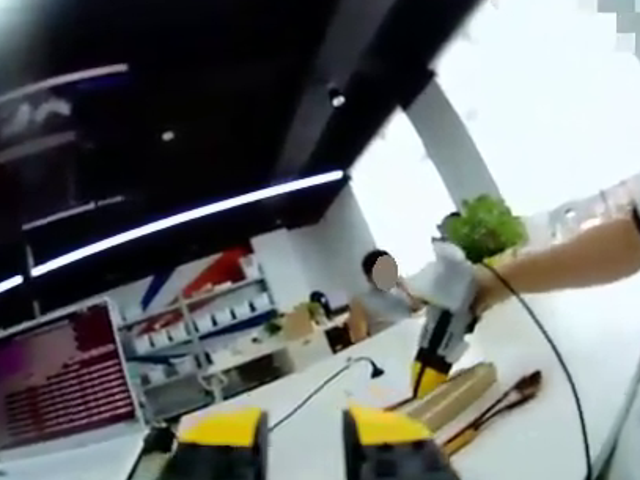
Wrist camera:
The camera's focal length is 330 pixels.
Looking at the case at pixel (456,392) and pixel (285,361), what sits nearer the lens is the case at pixel (456,392).
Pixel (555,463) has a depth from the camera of 0.6 ft.
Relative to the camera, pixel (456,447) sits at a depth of 0.9 ft.
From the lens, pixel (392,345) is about 3.3 ft away.
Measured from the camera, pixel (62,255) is 10.2 ft away.
